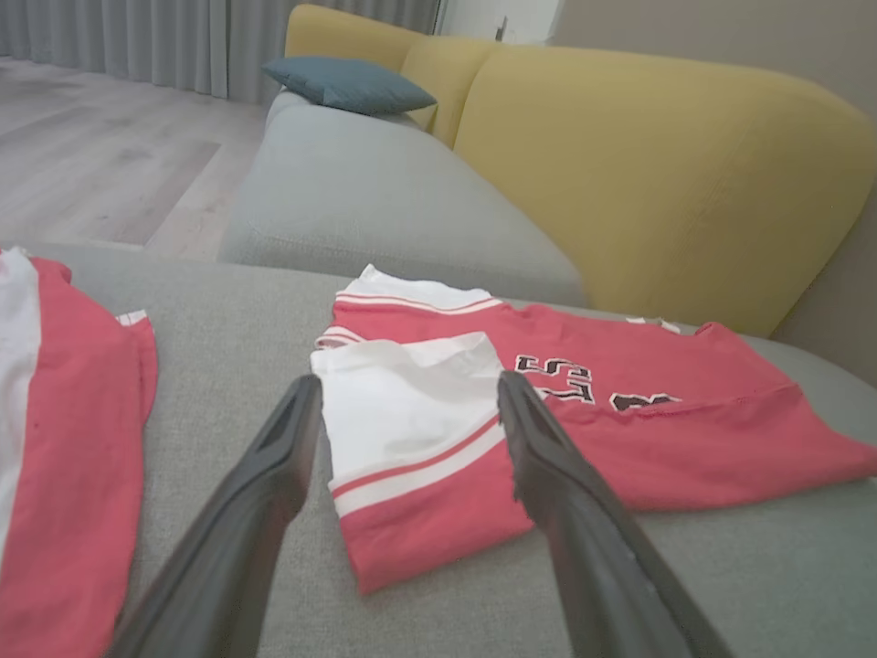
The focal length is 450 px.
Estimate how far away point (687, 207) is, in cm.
60.6
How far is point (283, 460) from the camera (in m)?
0.080
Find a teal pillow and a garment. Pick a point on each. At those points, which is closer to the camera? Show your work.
Teal pillow: at (352, 85), depth ≈ 147.7 cm
Garment: at (692, 423), depth ≈ 31.5 cm
Compare the depths: 31.5 < 147.7
Closer: garment
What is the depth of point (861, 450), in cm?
31.0
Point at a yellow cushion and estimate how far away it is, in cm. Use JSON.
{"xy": [688, 167], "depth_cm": 60.2}
